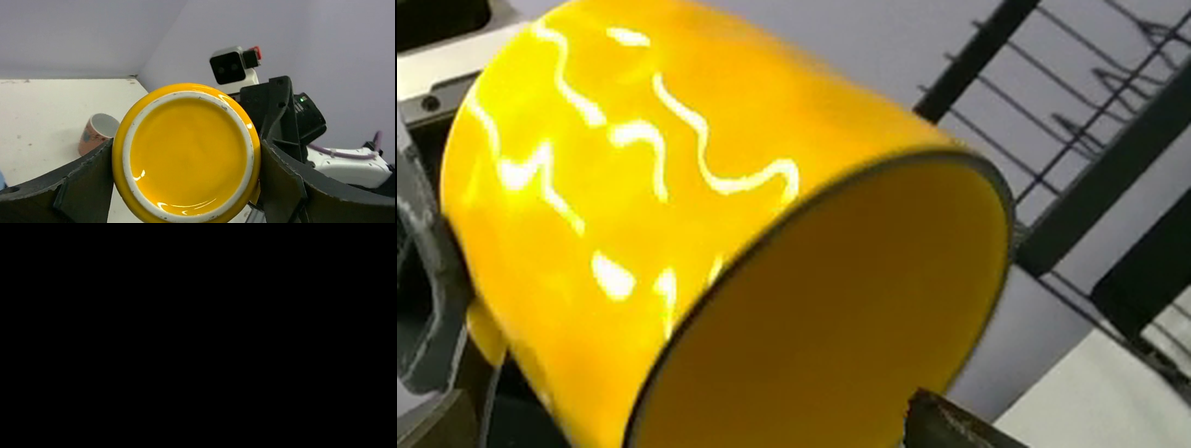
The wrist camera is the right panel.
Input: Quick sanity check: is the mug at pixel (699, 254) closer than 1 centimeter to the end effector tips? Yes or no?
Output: No
